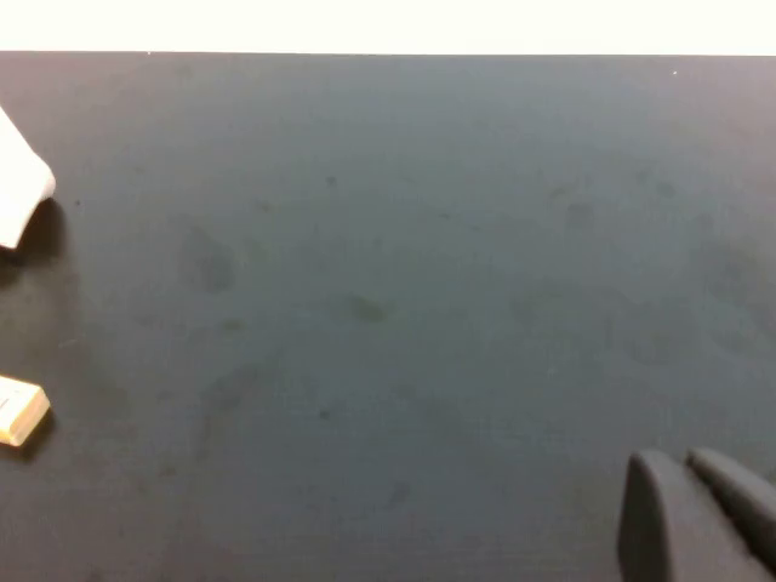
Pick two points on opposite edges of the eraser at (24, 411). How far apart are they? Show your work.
Real size ~ 2.4 cm
Opposite edges: (24, 382), (24, 440)
Size in the image = 440 - 382 = 58 px
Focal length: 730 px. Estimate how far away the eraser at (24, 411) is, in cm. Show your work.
Distance from the camera = focal length * real size / size in the image = 730 * 2.4 / 58 = 30.2 cm
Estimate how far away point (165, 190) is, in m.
0.419
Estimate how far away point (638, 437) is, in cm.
30.3
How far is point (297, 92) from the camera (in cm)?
51.1
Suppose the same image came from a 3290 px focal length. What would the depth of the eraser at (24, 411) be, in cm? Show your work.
Distance from the camera = focal length * real size / size in the image = 3290 * 2.4 / 58 = 136.1 cm
